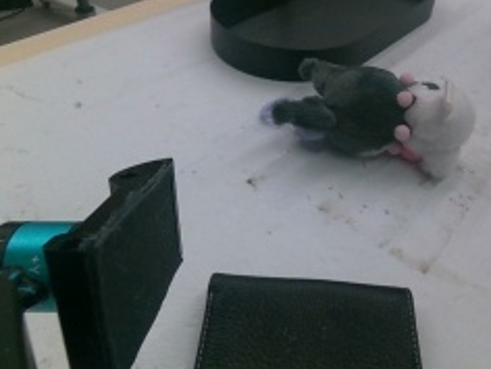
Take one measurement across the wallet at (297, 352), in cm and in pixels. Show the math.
True span ≈ 9.8 cm
Edge pixels: (198, 352), (419, 352)
Apparent span = 419 - 198 = 221 px
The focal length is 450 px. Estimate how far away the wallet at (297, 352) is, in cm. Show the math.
Depth = focal length × true span / apparent span = 450 × 9.8 / 221 = 20.0 cm
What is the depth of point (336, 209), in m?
0.28
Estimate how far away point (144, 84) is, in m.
0.37
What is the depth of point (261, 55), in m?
0.38
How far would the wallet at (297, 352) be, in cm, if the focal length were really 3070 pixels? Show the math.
Depth = focal length × true span / apparent span = 3070 × 9.8 / 221 = 136.1 cm
